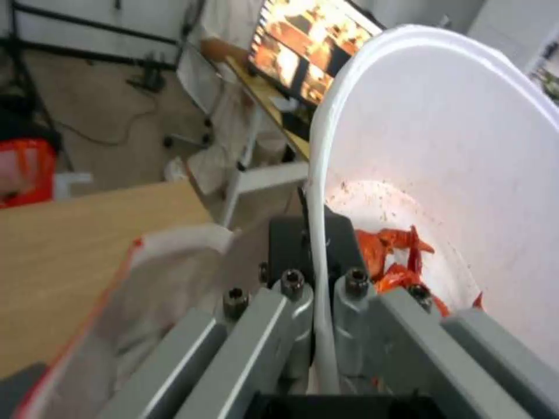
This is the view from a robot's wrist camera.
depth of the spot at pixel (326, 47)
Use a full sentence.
The camera sees the spot at pixel (326, 47) at a depth of 1.22 m.
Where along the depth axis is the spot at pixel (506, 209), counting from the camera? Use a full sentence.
From the lens, the spot at pixel (506, 209) is about 0.20 m away.
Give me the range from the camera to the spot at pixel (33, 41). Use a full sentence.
From the look of it, the spot at pixel (33, 41) is 2.16 m from the camera.
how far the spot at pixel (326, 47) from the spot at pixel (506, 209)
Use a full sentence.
The spot at pixel (326, 47) and the spot at pixel (506, 209) are 1.15 m apart.
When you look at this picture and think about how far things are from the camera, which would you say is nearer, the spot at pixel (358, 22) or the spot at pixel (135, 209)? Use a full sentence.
Of the spot at pixel (358, 22) and the spot at pixel (135, 209), the one in front from the camera's view is the spot at pixel (135, 209).
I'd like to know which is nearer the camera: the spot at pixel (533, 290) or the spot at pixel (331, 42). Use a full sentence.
Of the spot at pixel (533, 290) and the spot at pixel (331, 42), the camera is closer to the spot at pixel (533, 290).
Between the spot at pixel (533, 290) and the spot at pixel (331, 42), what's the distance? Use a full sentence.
The straight-line distance between the spot at pixel (533, 290) and the spot at pixel (331, 42) is 1.18 m.
